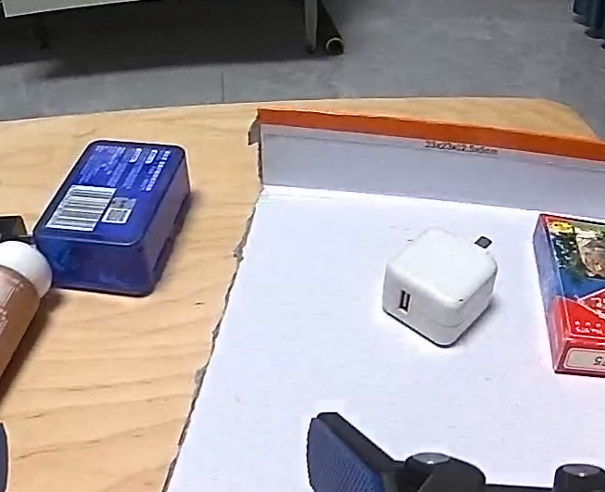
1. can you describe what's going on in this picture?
a wooden table holds a torn piece of white cardboard with an orange edge, and a white usb charger and a colourful red and blue box are sitting on it. to the left there's a see-through blue box with a barcode label, next to a brownish bottle or tube with a white cap. part of a dark gripper shows at the bottom, and a grey floor is visible behind the table.
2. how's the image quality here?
evenly lit but a bit soft and grainy
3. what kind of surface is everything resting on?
it's a light wooden table, partly covered by a sheet of white cardboard.
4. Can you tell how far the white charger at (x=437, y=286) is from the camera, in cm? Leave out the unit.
28.4
